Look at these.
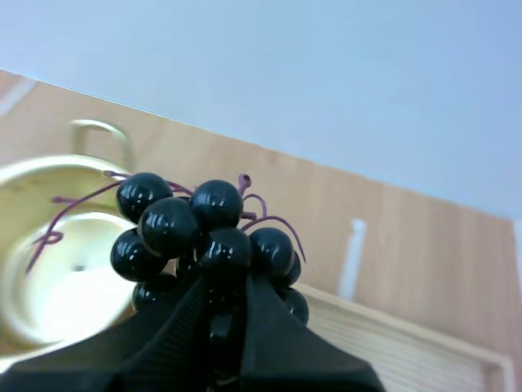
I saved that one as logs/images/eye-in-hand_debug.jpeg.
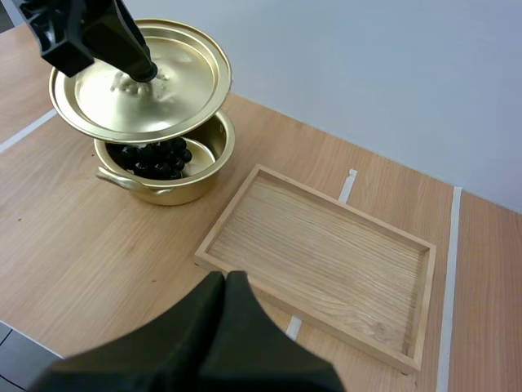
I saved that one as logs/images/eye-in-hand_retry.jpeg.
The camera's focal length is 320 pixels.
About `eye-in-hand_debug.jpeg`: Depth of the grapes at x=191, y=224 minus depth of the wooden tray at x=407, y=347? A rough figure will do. -14cm.
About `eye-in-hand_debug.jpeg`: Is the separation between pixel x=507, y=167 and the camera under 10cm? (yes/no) No.
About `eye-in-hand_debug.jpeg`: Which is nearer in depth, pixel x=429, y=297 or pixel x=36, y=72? Pixel x=429, y=297.
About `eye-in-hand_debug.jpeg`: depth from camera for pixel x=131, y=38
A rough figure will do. 29cm.
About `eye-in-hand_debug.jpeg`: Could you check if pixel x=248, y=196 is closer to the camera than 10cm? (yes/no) No.
